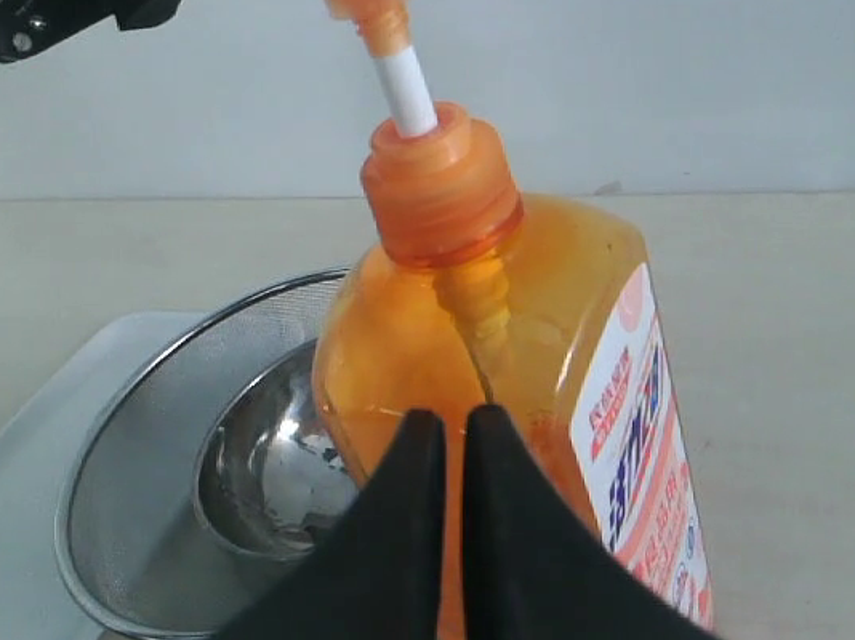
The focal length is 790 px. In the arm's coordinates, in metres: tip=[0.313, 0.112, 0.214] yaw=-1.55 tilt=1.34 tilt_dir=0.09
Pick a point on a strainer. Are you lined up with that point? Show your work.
Strainer: pixel (144, 570)
Spot straight below the gripper: below the image
Gap right in the image ≈ -0.228 m
Gap up in the image ≈ 0.164 m
Image right, in the arm's axes = (cos(yaw), sin(yaw)) = (cos(-1.55), sin(-1.55)) = (0.021, -1.000)
Image up, in the arm's axes = (-sin(yaw), cos(yaw)) = (1.000, 0.021)
Move = gap right × image right + gap up × image up = -0.228 × (0.021, -1.000) + 0.164 × (1.000, 0.021) = (0.159, 0.231) m
Goal = tip + move = (0.313, 0.112) + (0.159, 0.231) = (0.472, 0.343) m
Length of the move = √(0.159² + 0.231²) = 0.280 m
Lined up (within 0.02 m)? 0.280 ≥ 0.02, so no
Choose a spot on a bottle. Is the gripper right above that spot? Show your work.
Bottle: pixel (497, 295)
Spot straight below the gripper: below the image
Gap right in the image ≈ 0.006 m
Gap up in the image ≈ 0.056 m
Image right, in the arm's axes = (cos(yaw), sin(yaw)) = (cos(-1.55), sin(-1.55)) = (0.021, -1.000)
Image up, in the arm's axes = (-sin(yaw), cos(yaw)) = (1.000, 0.021)
Move = gap right × image right + gap up × image up = 0.006 × (0.021, -1.000) + 0.056 × (1.000, 0.021) = (0.056, -0.005) m
Goal = tip + move = (0.313, 0.112) + (0.056, -0.005) = (0.369, 0.107) m
Length of the move = √(0.056² + (-0.005)²) = 0.056 m
Lined up (within 0.02 m)? 0.056 ≥ 0.02, so no
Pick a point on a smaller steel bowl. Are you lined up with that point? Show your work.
Smaller steel bowl: pixel (272, 485)
Spot straight below the gripper: below the image
Gap right in the image ≈ -0.154 m
Gap up in the image ≈ 0.185 m
Image right, in the arm's axes = (cos(yaw), sin(yaw)) = (cos(-1.55), sin(-1.55)) = (0.021, -1.000)
Image up, in the arm's axes = (-sin(yaw), cos(yaw)) = (1.000, 0.021)
Move = gap right × image right + gap up × image up = -0.154 × (0.021, -1.000) + 0.185 × (1.000, 0.021) = (0.182, 0.158) m
Goal = tip + move = (0.313, 0.112) + (0.182, 0.158) = (0.495, 0.270) m
Length of the move = √(0.182² + 0.158²) = 0.241 m
Lined up (within 0.02 m)? 0.241 ≥ 0.02, so no
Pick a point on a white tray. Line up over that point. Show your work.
White tray: pixel (13, 615)
Spot straight below the gripper: below the image
Gap right in the image ≈ -0.310 m
Gap up in the image ≈ 0.160 m
Image right, in the arm's axes = (cos(yaw), sin(yaw)) = (cos(-1.55), sin(-1.55)) = (0.021, -1.000)
Image up, in the arm's axes = (-sin(yaw), cos(yaw)) = (1.000, 0.021)
Move = gap right × image right + gap up × image up = -0.310 × (0.021, -1.000) + 0.160 × (1.000, 0.021) = (0.153, 0.313) m
Goal = tip + move = (0.313, 0.112) + (0.153, 0.313) = (0.466, 0.425) m
Length of the move = √(0.153² + 0.313²) = 0.348 m
Already lined up (within 0.02 m)? 0.348 ≥ 0.02, so no
